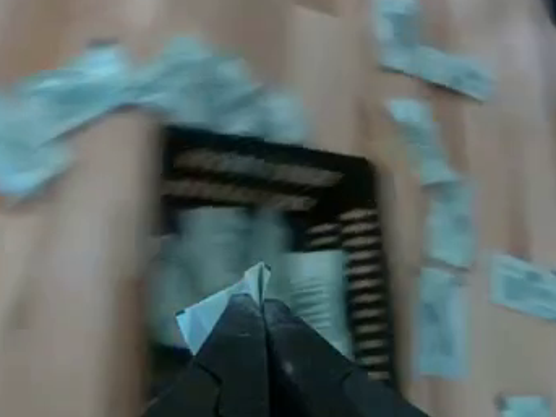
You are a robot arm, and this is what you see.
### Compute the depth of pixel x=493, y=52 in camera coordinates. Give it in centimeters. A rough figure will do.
43

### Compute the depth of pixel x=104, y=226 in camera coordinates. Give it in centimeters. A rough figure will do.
24

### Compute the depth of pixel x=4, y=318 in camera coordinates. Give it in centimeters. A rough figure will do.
21

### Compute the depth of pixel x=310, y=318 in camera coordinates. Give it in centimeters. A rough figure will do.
26

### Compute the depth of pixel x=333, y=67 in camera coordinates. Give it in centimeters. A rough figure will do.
35

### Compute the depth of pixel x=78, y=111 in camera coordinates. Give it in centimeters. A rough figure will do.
26

